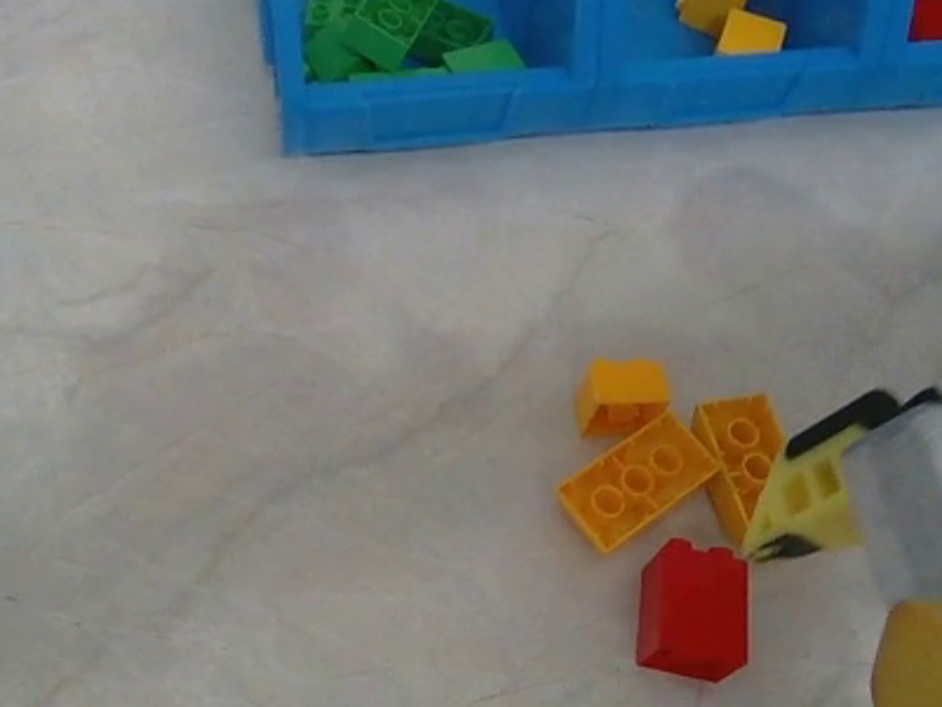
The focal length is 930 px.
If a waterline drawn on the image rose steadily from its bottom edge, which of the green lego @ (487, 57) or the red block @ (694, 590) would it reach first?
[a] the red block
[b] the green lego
[a] the red block
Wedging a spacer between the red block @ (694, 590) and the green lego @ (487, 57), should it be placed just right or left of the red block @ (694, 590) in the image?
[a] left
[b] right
[a] left
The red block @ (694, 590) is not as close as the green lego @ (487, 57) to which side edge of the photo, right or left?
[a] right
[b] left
[b] left
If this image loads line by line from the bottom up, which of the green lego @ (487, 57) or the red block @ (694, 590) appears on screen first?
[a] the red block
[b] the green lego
[a] the red block
